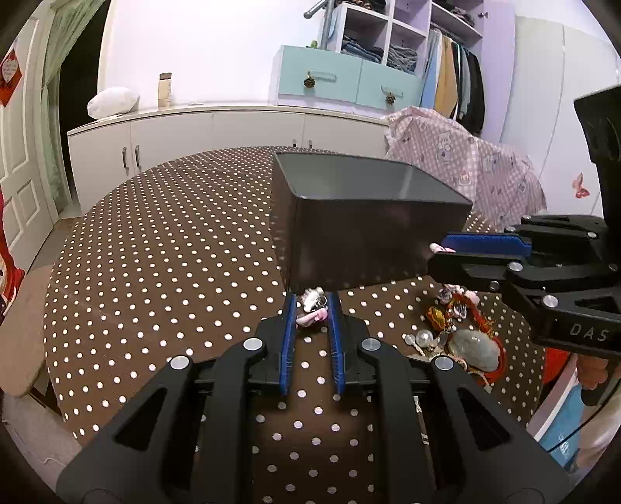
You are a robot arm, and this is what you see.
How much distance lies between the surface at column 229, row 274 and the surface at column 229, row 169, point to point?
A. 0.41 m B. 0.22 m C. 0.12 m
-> B
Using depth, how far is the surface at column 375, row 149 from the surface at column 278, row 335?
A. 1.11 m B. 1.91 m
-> A
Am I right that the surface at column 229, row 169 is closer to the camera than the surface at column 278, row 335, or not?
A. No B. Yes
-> A
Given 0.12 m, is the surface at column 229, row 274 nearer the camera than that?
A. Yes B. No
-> B
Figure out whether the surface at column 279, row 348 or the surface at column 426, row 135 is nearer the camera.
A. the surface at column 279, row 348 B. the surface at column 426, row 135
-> A
